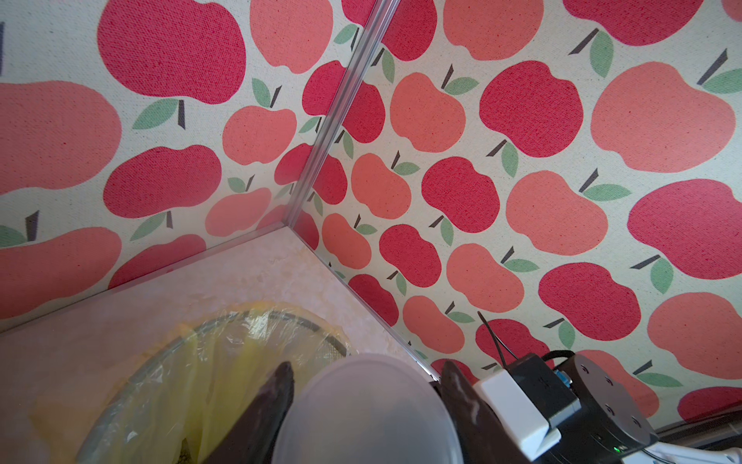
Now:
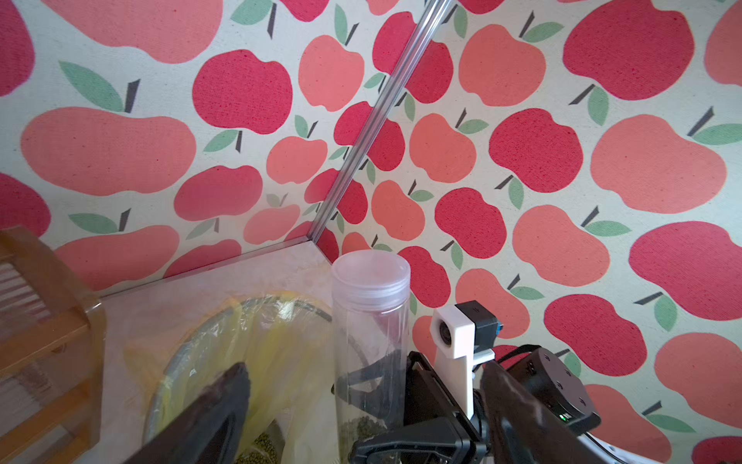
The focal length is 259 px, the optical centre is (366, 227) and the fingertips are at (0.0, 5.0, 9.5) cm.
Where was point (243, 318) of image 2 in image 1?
[201, 347]
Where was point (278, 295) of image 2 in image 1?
[246, 309]
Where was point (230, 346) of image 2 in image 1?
[187, 385]
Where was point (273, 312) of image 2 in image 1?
[241, 333]
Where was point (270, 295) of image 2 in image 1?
[236, 312]
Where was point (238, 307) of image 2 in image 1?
[191, 335]
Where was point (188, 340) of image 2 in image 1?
[116, 398]
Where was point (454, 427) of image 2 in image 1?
out of view
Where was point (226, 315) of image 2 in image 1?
[174, 350]
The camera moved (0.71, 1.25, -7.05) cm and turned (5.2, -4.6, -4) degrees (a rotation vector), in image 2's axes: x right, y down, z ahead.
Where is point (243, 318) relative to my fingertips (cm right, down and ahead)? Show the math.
In image 1: (201, 347)
Lens distortion: small
Corrected for the turn = (201, 347) rotated by (-5.2, 4.6, 4) degrees = (214, 359)
Shift in y = 359 - 318 = 41 px
Pixels from centre = 359 - 227 = 132 px
Depth = (focal length * move down - pixels from centre * move ahead) / shift = (259 * 1.25 - 132 * (-7.05)) / 41 = (323.75 - (-930.6)) / 41 = 1254.35 / 41 = 30.6 cm
Right of the camera ~ -14.5 cm
Down from the camera ~ 10.0 cm
From the fingertips = (right, down, depth) - fingertips = (-14.5, 10.0, 30.6) - (0.0, 5.0, 9.5) = (-14.5, 5.0, 21.1) cm
Would closing now pinch that exact spot? no
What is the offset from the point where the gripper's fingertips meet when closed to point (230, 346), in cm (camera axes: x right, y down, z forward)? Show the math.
In image 1: (187, 385)
Lens distortion: small
Corrected for the turn = (187, 385) rotated by (-5.2, 4.6, 4) degrees = (196, 397)
Shift in y = 397 - 346 = 51 px
Pixels from centre = 397 - 227 = 170 px
Depth = (focal length * move down - pixels from centre * move ahead) / shift = (259 * 1.25 - 170 * (-7.05)) / 51 = (323.75 - (-1198.5)) / 51 = 1522.25 / 51 = 29.8 cm
Right of the camera ~ -15.6 cm
Down from the camera ~ 12.8 cm
From the fingertips = (right, down, depth) - fingertips = (-15.6, 12.8, 29.8) - (0.0, 5.0, 9.5) = (-15.6, 7.8, 20.3) cm
Would closing now pinch that exact spot? no
